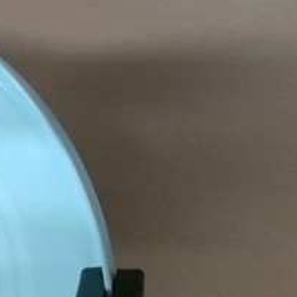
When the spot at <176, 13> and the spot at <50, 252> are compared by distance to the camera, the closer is the spot at <50, 252>.
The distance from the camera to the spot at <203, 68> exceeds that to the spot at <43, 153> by 14.9 cm.
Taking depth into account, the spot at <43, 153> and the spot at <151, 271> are 19.0 cm apart.
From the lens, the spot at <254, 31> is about 29.6 cm away.
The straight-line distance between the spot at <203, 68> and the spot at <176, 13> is 3.2 cm.
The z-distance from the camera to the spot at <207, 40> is 30.0 cm.
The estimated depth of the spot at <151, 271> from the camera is 32.9 cm.
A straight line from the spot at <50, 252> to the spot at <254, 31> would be 18.3 cm long.
